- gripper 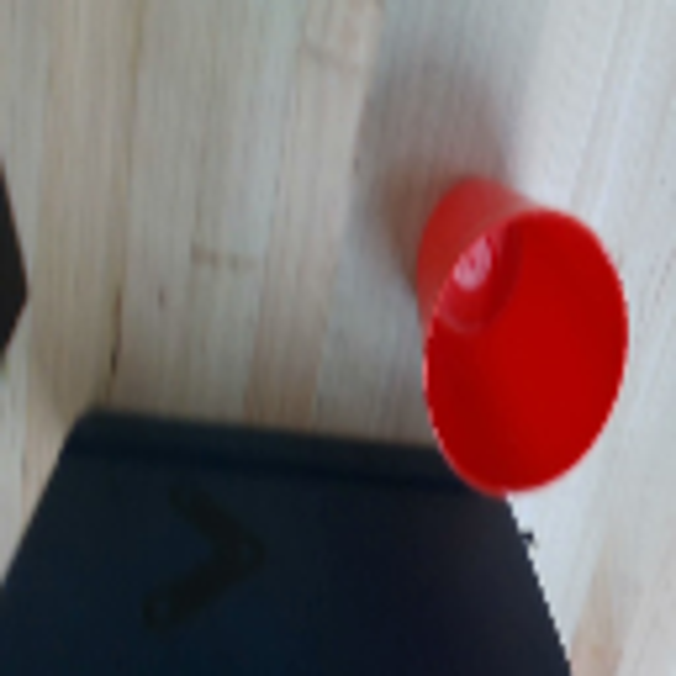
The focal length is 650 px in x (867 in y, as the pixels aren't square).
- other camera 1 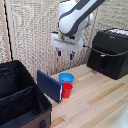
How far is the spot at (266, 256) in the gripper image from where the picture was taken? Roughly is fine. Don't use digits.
thirty centimetres
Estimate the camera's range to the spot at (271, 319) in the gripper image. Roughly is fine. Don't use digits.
thirty-one centimetres
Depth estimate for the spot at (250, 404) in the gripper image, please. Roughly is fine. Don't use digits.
thirty-two centimetres
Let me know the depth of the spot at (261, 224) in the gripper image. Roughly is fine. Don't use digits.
thirty centimetres
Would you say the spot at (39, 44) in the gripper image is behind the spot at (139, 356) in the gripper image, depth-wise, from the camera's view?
no
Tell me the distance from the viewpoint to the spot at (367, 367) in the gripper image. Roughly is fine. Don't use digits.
thirty-two centimetres
